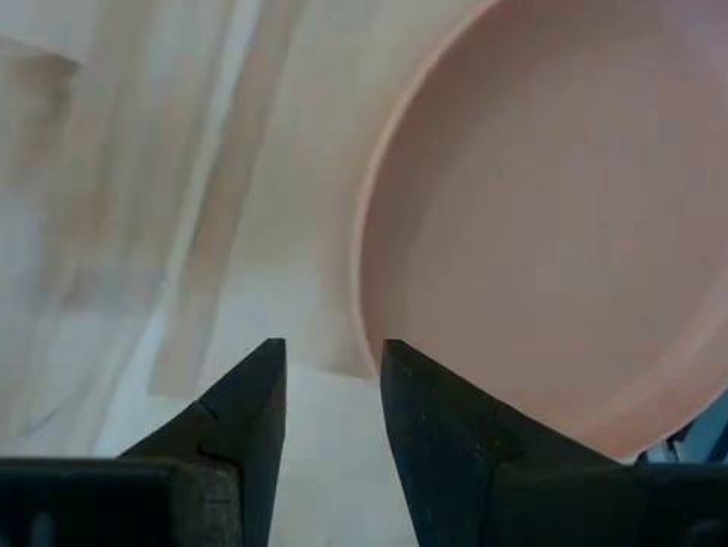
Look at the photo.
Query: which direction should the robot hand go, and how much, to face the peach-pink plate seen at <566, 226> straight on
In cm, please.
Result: right by 10, then up by 1
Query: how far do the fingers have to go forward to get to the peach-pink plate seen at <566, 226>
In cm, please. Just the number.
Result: 9
